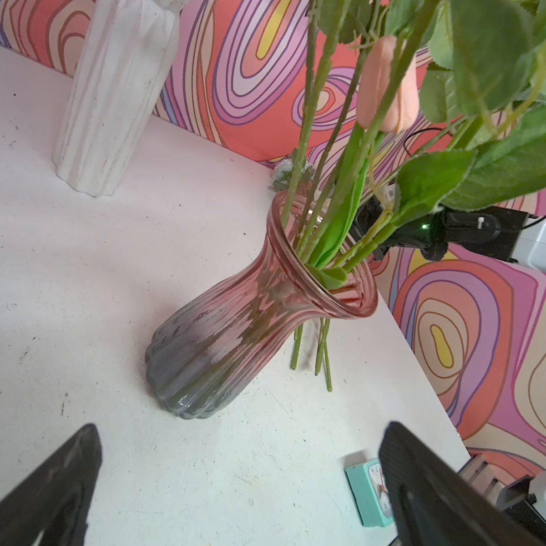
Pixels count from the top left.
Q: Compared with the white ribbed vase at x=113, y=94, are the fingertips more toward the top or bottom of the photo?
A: bottom
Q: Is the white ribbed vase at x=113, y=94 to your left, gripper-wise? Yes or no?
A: yes
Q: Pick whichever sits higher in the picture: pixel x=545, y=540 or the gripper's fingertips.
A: the gripper's fingertips
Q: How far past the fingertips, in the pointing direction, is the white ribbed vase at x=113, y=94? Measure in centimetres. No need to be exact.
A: 29 centimetres
